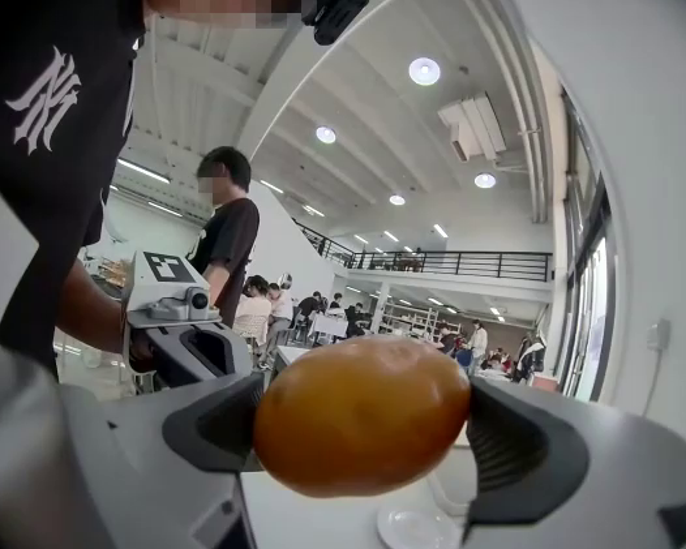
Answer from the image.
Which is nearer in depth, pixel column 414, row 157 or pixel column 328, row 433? pixel column 328, row 433
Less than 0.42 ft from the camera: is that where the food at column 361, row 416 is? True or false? True
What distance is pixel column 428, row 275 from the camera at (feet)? 19
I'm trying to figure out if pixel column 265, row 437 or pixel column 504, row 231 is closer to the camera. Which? pixel column 265, row 437
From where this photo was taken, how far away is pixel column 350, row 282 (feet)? 26
